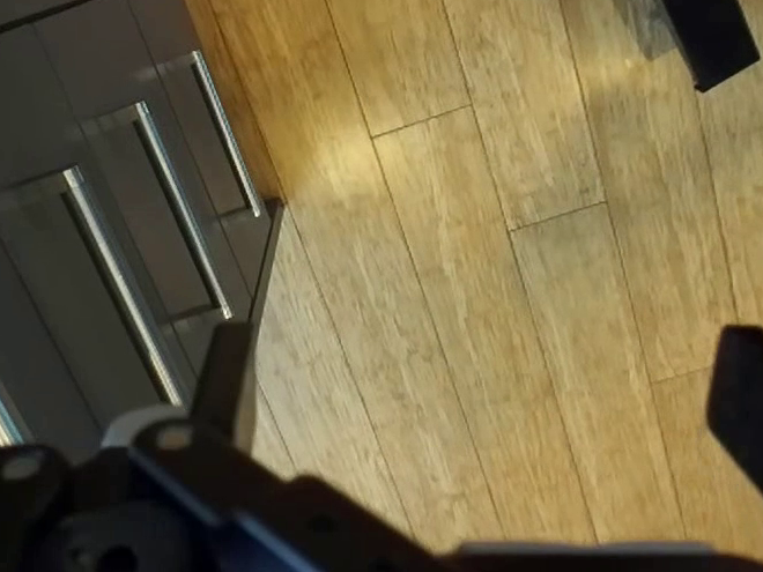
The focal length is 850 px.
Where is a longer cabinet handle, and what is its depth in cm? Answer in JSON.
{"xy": [146, 124], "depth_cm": 57.8}
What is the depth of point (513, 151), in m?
1.121
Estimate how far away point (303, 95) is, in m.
1.100
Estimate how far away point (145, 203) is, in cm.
61.7
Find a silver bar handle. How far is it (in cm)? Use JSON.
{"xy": [198, 58], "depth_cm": 79.0}
